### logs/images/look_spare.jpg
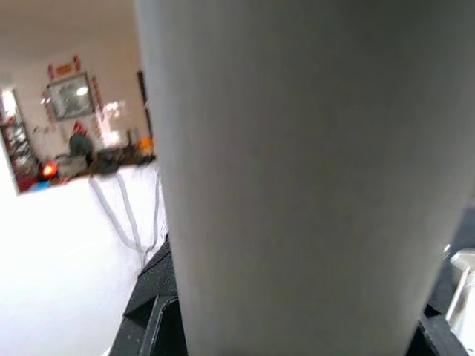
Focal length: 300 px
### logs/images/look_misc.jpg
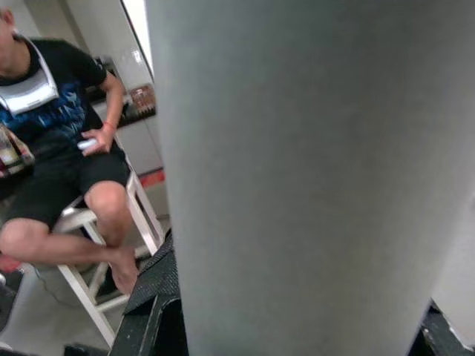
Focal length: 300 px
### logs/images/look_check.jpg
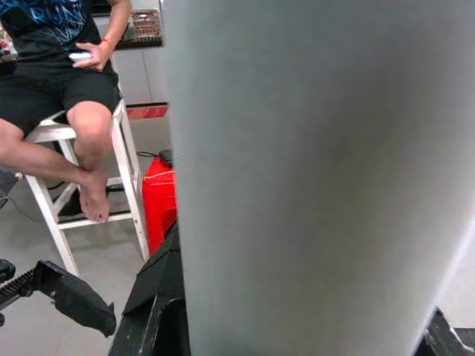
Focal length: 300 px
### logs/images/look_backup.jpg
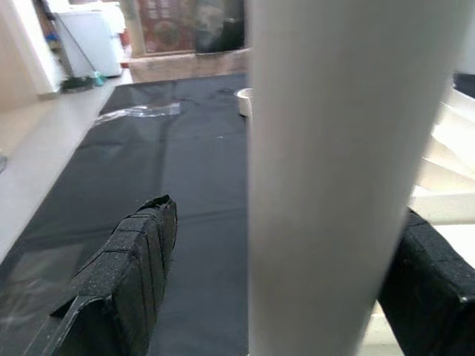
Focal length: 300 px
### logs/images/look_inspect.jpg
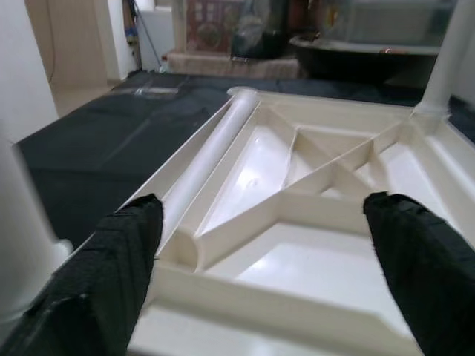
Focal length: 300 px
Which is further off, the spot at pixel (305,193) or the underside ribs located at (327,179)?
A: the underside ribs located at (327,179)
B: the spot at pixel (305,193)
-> A
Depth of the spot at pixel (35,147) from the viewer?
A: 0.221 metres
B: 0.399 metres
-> B
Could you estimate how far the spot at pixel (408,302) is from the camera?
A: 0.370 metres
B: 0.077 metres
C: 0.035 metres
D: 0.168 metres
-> B
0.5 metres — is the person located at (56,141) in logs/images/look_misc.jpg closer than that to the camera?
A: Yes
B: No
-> B
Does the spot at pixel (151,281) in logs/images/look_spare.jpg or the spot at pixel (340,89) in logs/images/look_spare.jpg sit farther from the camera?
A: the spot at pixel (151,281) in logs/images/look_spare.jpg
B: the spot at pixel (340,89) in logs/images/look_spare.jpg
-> A
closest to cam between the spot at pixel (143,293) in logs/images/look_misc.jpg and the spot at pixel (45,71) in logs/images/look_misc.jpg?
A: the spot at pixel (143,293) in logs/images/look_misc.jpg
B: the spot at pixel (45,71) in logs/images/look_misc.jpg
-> A
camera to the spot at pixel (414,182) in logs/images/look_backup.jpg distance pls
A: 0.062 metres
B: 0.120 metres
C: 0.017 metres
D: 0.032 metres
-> A
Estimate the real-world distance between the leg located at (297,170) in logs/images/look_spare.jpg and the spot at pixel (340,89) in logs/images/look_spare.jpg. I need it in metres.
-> 0.014 metres
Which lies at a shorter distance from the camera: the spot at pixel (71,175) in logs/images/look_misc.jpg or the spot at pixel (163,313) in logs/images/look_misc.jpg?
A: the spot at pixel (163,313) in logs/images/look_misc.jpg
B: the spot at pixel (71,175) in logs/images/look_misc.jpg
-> A
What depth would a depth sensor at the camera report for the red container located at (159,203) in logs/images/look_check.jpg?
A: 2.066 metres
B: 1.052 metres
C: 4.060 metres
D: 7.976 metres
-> B
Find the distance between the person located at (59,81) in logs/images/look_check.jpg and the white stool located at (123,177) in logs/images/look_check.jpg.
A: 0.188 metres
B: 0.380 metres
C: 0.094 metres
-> B
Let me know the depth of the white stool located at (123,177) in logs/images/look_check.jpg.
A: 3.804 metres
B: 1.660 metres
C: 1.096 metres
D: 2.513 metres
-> C
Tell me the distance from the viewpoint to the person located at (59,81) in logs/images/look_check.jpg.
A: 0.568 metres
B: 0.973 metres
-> B
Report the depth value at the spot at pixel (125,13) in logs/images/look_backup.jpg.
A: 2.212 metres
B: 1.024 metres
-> B
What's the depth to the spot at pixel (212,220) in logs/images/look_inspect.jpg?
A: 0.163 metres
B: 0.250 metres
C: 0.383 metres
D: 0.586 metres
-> B
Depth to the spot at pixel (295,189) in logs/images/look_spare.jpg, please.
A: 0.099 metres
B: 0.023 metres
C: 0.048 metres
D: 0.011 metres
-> C
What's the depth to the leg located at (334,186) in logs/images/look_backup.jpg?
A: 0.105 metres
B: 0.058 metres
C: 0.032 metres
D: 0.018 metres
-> B
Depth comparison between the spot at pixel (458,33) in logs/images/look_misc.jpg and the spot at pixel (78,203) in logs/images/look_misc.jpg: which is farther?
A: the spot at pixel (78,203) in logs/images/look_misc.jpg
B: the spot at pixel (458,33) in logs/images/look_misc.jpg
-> A
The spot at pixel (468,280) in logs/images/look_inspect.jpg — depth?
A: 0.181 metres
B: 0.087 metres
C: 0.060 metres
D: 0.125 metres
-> C
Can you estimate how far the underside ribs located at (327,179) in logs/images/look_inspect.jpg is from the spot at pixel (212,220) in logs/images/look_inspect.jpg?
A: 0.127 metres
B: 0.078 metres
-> A
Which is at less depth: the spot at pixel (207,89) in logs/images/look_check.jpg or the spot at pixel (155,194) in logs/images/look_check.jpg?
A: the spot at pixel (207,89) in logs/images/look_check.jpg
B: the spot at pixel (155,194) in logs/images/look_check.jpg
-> A
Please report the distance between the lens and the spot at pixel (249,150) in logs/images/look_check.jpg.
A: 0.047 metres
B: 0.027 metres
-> A
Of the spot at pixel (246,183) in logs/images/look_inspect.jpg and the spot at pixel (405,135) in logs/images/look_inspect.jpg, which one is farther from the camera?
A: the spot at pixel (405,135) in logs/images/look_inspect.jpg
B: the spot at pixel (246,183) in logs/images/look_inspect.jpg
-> A
